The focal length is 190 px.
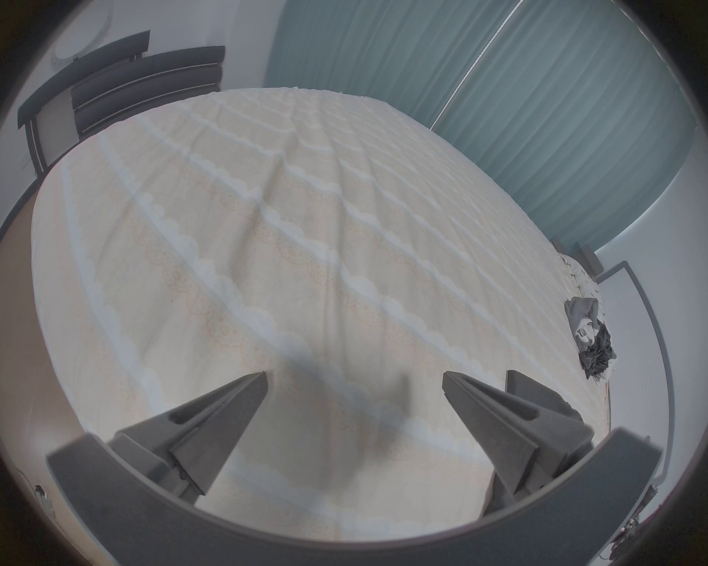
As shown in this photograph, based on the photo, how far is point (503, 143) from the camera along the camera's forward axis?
2.981 ft

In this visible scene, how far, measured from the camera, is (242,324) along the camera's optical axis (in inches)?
4.33

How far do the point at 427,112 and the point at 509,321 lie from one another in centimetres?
150.9

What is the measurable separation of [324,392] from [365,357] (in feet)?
0.12

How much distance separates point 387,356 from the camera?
0.448ft

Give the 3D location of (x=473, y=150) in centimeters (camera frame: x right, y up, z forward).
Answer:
(85.7, 94.2, 105.2)

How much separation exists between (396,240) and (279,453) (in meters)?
0.21

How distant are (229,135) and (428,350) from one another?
1.174 ft

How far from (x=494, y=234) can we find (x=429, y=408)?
40.4 cm

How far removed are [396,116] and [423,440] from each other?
104.2 cm

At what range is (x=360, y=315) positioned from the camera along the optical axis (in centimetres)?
14.5

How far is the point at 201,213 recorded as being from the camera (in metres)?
0.13

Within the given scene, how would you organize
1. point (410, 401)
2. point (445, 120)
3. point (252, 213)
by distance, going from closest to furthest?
point (410, 401)
point (252, 213)
point (445, 120)

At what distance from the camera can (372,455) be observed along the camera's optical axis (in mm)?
97

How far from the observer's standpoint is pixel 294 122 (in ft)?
0.89

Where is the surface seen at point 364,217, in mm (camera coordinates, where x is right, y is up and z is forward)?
(13, 71, 202)

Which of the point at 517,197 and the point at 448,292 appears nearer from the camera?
the point at 448,292

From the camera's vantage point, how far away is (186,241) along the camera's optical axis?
11.4 centimetres

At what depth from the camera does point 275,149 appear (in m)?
0.21

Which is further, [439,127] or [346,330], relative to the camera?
[439,127]

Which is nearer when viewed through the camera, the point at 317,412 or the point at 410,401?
the point at 317,412

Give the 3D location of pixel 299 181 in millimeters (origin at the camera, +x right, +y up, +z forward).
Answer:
(-59, 112, 192)

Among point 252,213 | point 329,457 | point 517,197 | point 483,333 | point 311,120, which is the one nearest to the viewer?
point 329,457
